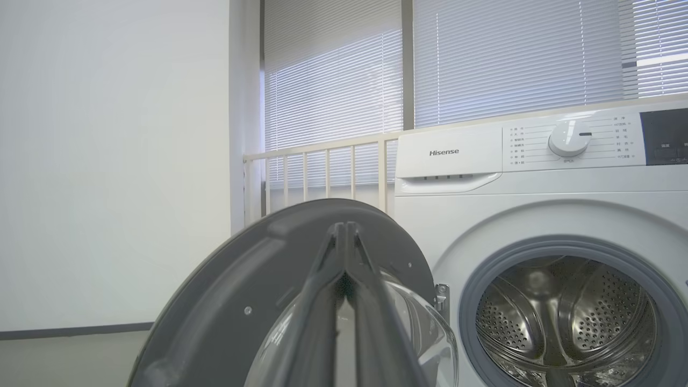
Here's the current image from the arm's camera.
In the comparison between the point at <452, 251> and the point at <559, 165>, the closer to the camera is the point at <559, 165>.
The distance between the camera and the point at <530, 143> comes out to 42.7 cm.
The point at <633, 224> and the point at <559, 165> sit about 13.2 cm from each other.
The straight-line distance between the point at <631, 212> and the point at <452, 251> is 27.0 cm.
Relative to the camera, the point at <633, 224> sits at a depth of 36.7 cm.
Along the camera's viewing axis, the point at <631, 212> is 36.8 cm out.
